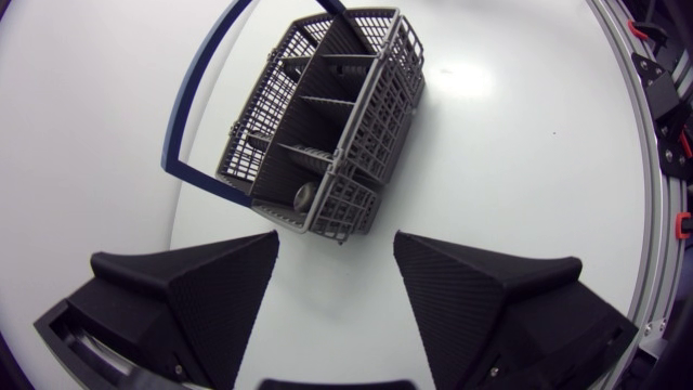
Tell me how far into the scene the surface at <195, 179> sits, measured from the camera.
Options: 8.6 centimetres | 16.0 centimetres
16.0 centimetres
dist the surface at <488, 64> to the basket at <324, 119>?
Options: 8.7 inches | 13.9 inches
8.7 inches
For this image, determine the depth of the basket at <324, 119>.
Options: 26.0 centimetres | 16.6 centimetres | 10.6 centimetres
26.0 centimetres
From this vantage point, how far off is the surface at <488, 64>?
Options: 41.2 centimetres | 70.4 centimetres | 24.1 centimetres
24.1 centimetres
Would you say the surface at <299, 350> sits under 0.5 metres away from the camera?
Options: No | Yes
Yes
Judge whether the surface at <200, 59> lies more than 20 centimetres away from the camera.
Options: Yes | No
No
